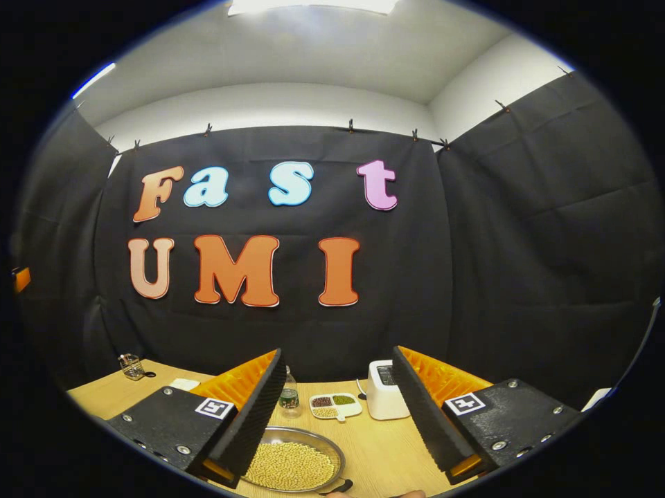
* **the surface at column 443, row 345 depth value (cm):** 82.1
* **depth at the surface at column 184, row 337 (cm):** 73.6
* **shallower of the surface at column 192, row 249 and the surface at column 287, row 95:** surface at column 192, row 249
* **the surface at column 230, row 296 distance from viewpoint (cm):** 79.2
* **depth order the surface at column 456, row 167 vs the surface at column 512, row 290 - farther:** surface at column 456, row 167
